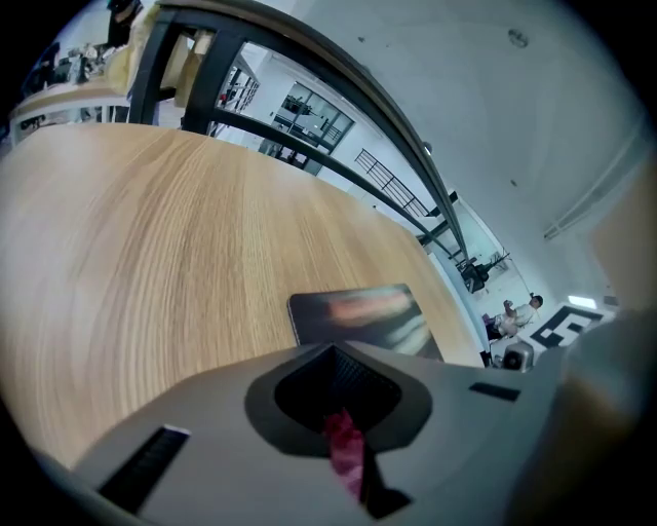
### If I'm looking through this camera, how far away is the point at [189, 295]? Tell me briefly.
The point at [189, 295] sits about 0.074 m away.

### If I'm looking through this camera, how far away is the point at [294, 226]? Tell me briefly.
It's about 0.171 m away.

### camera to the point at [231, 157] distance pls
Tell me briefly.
Depth: 0.177 m.

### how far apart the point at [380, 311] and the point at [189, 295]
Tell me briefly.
Around 0.180 m, point to point.

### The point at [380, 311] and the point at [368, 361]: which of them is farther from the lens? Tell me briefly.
That's the point at [380, 311].

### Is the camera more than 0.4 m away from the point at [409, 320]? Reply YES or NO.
NO

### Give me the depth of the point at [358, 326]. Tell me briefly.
Depth: 0.141 m.

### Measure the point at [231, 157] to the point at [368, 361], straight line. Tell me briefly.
Around 0.282 m, point to point.

